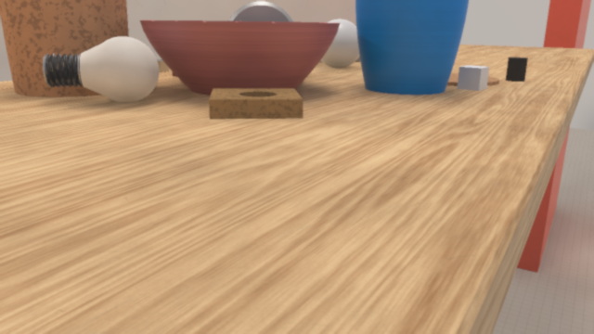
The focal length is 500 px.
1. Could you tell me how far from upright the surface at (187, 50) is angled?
31 degrees
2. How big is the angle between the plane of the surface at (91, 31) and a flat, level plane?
89 degrees
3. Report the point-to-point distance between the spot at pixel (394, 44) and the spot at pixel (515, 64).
208 mm
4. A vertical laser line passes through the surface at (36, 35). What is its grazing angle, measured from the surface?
1 degree
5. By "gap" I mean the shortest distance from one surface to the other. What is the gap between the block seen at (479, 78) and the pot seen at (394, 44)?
12 mm
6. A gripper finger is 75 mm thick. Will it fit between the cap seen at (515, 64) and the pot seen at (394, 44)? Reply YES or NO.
YES
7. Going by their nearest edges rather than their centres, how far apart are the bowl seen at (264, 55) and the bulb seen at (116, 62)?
16 mm
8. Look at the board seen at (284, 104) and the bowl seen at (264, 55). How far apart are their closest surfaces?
28 mm
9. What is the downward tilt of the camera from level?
16 degrees
